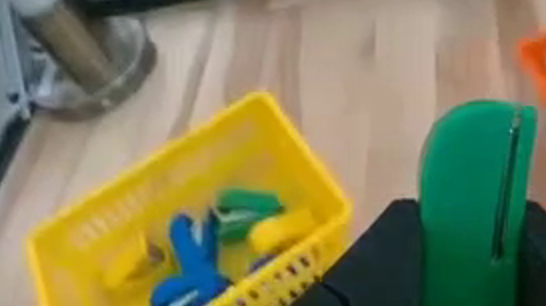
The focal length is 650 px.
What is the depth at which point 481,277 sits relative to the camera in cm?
9.2

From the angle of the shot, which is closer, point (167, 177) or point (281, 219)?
point (281, 219)

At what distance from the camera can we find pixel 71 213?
1.266 ft

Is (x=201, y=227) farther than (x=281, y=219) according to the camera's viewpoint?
Yes

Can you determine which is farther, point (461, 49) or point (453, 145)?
point (461, 49)

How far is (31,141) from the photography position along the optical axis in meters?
0.54

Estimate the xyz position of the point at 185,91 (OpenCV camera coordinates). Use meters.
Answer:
(-0.063, -0.047, 0.505)

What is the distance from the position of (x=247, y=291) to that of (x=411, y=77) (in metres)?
0.19

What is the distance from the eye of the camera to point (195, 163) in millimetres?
394

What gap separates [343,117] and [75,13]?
0.721 ft

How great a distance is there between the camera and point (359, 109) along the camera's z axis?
16.86 inches

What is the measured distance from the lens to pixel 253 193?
0.39 meters

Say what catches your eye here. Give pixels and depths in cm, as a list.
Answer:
- small green stapler (475,225): 9.2 cm
- yellow bin (83,263): 39.6 cm

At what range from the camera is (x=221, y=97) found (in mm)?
487

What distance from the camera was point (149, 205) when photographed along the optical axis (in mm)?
398

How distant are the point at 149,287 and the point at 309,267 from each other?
0.11m

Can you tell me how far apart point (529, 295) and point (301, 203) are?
0.30 m

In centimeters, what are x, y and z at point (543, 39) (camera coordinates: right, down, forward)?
(14.5, -6.1, 32.8)
